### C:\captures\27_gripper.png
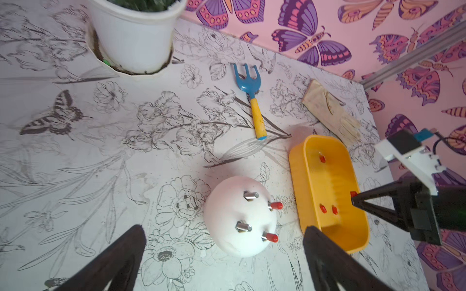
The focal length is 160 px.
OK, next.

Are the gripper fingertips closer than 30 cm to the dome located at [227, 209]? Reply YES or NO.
YES
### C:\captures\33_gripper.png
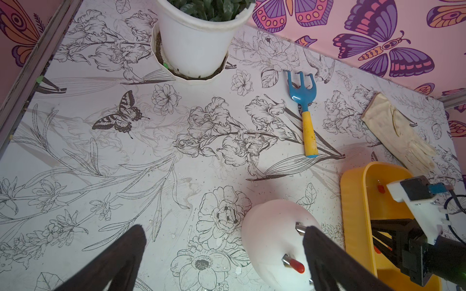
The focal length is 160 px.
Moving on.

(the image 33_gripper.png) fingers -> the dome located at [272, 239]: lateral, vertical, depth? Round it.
6 cm right, 12 cm down, 8 cm forward
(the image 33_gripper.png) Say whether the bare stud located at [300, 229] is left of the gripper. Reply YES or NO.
NO
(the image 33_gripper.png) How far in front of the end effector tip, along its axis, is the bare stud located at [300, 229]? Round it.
8 cm
